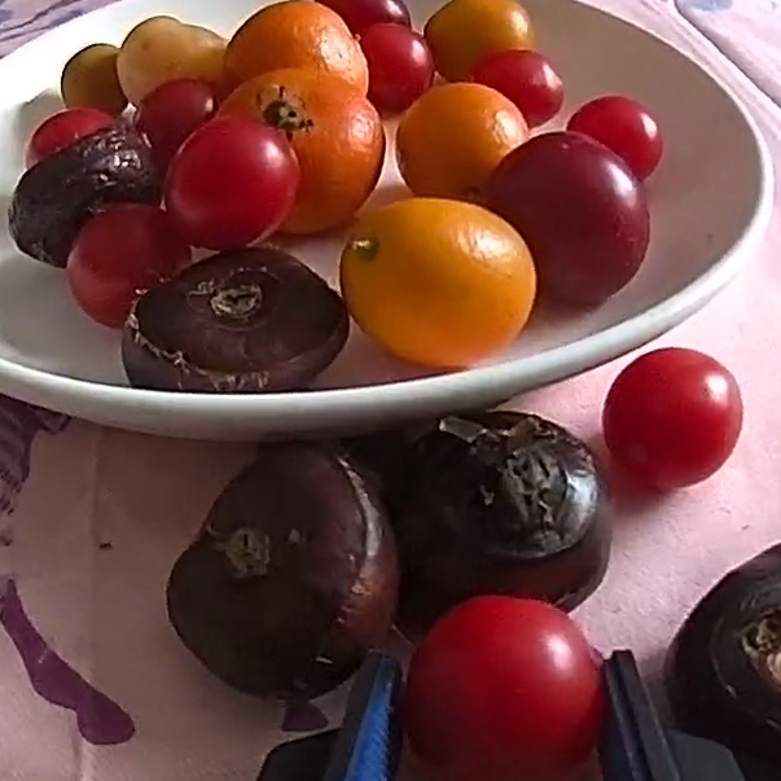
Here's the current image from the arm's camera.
Question: Ignore everything else; how wide is the red tomato at (676, 408)?
Answer: 0.03m

Question: What depth would a depth sensor at the camera report for the yellow fruit at (439, 280)?
Answer: 0.15m

Question: The white plate is how far from the camera?
Answer: 0.17m

Question: How far into the scene is the red tomato at (676, 408), counting from the camera?
Answer: 0.16m

